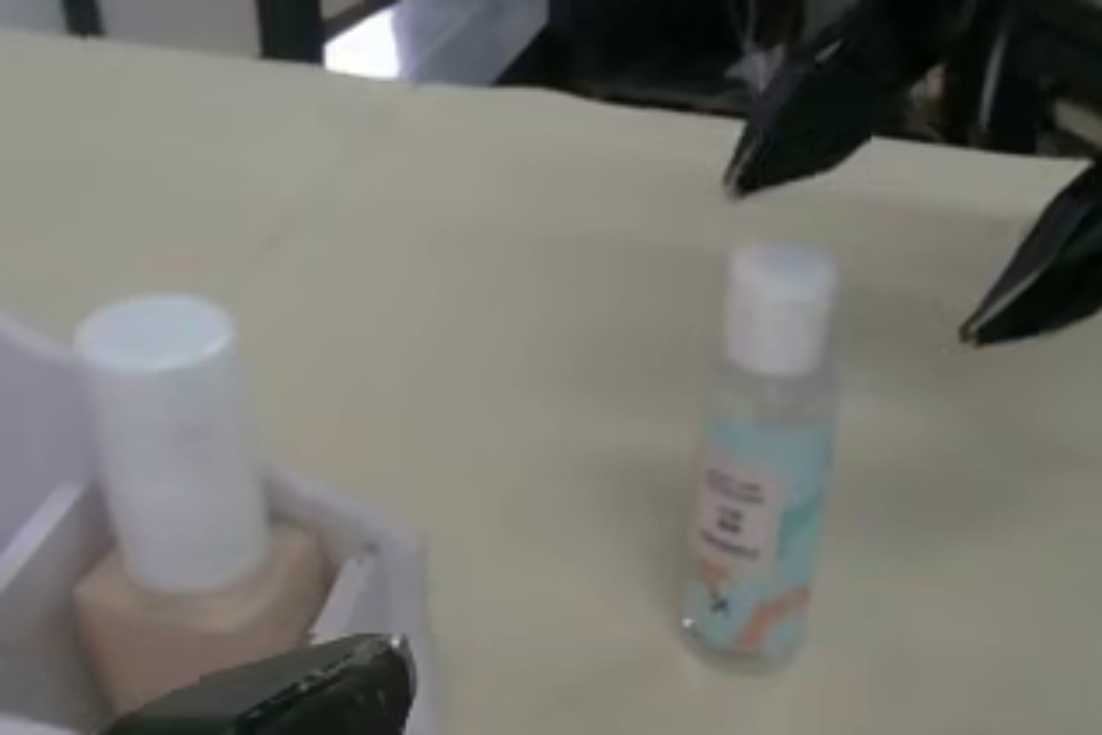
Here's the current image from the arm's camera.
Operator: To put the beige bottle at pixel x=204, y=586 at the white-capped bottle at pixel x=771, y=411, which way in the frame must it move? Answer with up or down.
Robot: up
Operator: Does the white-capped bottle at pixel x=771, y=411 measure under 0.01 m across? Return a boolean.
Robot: false
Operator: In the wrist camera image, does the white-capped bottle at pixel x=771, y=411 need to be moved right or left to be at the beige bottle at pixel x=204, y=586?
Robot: left
